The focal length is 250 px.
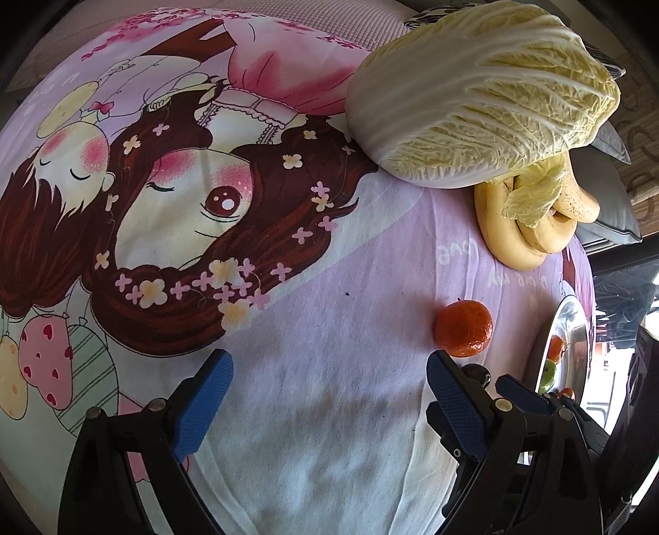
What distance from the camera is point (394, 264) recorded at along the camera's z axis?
0.494 feet

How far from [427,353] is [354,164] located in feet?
0.44

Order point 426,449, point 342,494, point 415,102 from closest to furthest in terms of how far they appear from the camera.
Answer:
1. point 415,102
2. point 342,494
3. point 426,449

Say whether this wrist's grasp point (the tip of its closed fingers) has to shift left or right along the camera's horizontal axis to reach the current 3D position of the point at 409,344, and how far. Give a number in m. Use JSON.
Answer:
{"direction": "right", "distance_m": 0.050}

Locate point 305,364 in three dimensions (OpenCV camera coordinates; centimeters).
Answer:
(-1.2, 4.2, 12.5)

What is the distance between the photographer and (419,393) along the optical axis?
0.479 ft

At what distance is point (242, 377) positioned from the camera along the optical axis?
0.374 feet

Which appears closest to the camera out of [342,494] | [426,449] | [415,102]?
[415,102]

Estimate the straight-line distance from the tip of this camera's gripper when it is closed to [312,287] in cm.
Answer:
3.3

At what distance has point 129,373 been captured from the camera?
9.4 centimetres

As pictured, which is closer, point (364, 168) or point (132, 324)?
point (132, 324)

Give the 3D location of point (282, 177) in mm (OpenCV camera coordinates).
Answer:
(-27, -61, 136)

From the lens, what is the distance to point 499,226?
0.16m

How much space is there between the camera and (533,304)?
0.672ft

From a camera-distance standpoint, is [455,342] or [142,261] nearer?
[142,261]

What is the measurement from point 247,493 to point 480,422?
12.6 centimetres

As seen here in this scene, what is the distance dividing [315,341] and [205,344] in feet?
0.18

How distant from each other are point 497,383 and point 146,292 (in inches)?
9.91

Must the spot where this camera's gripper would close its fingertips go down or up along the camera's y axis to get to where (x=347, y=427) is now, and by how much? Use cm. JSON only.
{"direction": "down", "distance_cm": 4.7}

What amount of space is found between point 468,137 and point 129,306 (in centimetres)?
19.0

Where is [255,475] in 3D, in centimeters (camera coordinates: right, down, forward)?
(-4.0, 10.5, 10.4)

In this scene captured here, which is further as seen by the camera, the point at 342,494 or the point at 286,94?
the point at 286,94

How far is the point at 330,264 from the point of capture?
0.14m

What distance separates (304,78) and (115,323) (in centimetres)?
22.4

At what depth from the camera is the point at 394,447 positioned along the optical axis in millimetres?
133

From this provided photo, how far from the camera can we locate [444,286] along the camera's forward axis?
162 mm

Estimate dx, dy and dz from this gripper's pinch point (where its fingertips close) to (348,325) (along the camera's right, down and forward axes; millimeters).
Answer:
(11, -12, 6)
